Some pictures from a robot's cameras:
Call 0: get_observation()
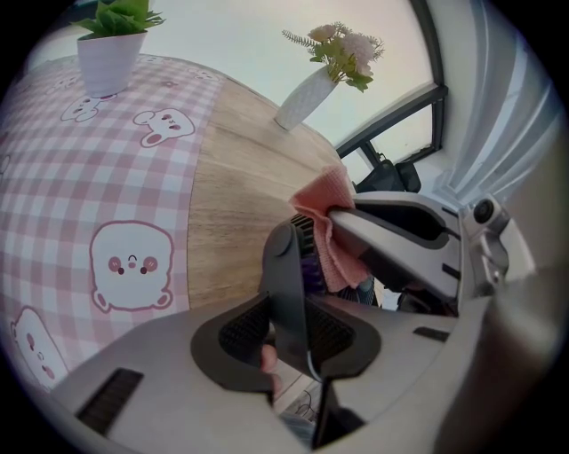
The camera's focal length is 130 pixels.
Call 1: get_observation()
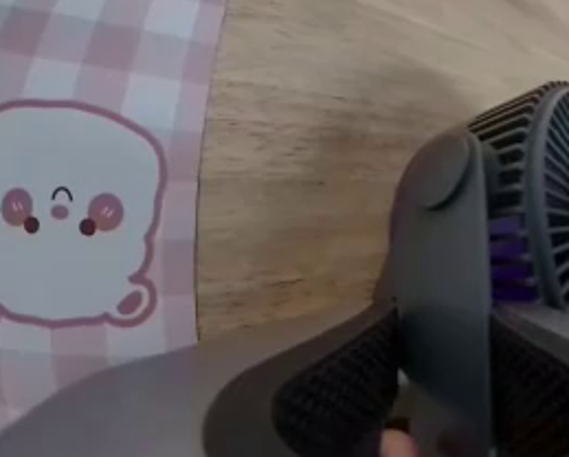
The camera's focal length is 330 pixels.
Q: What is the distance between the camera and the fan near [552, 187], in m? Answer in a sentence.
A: The camera is 0.088 m from the fan near [552, 187].
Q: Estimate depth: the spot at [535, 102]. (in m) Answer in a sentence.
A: That's 0.090 m.
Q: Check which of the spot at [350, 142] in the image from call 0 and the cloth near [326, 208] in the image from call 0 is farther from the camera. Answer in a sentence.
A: The spot at [350, 142] in the image from call 0 is more distant.
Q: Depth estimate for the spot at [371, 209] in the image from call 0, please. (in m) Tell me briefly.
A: About 0.098 m.
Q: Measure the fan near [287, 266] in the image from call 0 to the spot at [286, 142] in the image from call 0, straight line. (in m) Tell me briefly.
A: ~0.312 m
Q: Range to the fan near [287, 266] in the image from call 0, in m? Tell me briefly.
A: Roughly 0.107 m from the viewpoint.
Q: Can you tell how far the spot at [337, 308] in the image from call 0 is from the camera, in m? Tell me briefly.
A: 0.067 m.
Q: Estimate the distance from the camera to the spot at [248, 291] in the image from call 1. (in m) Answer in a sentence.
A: The spot at [248, 291] in the image from call 1 sits about 0.138 m away.
